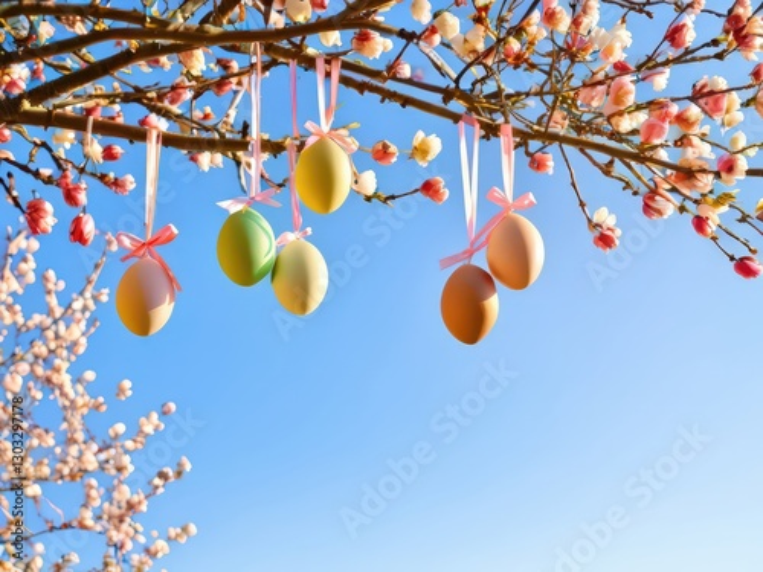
Question: Is distance camera to pixel x=562, y=58 smaller than 200 cm? (Y/N)
Answer: Y

Question: Is distance camera to the hanging easter egg at x=469, y=304 smaller than 60 cm? (Y/N)
Answer: N

Question: Is distance camera to the green egg at x=246, y=247 smaller than 50 cm? (Y/N)
Answer: N

Question: Is distance camera to the pink ribbon at x=292, y=170 smaller than 200 cm? (Y/N)
Answer: Y

Question: Is distance camera to pixel x=629, y=73 smaller than 80 cm? (Y/N)
Answer: N

Question: Is distance camera to pixel x=469, y=314 smaller than 200 cm? (Y/N)
Answer: Y

Question: Estimate, in the real 3D scene, the distance from the green egg at x=246, y=247 to pixel x=469, y=314. [centimeters]
Answer: 17.3 cm

Question: Less than 40 cm from the camera: is that where pixel x=330, y=162 is? (Y/N)
Answer: N

